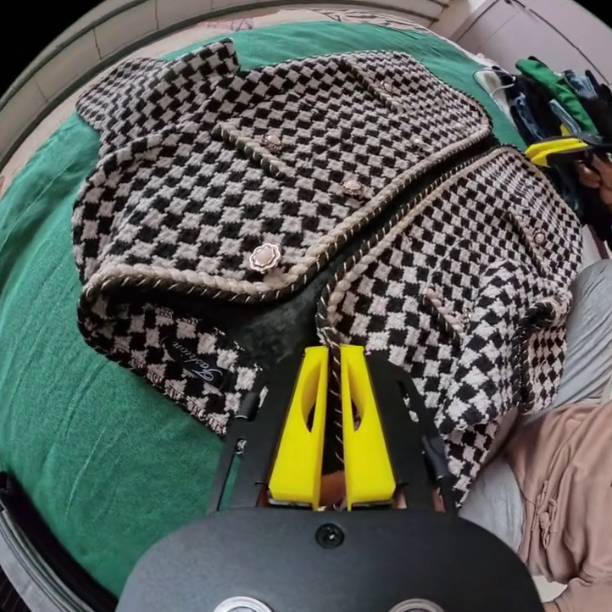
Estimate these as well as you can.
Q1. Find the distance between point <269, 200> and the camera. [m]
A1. About 0.251 metres from the camera.

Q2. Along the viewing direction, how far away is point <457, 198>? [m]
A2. The camera is 0.299 metres from point <457, 198>.

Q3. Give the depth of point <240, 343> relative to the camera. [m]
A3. I'd say 0.219 metres.

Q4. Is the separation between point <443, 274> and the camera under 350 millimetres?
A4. Yep

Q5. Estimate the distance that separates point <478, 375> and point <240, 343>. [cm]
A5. Straight line: 23.8 centimetres.

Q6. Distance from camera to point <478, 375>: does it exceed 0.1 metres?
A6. Yep

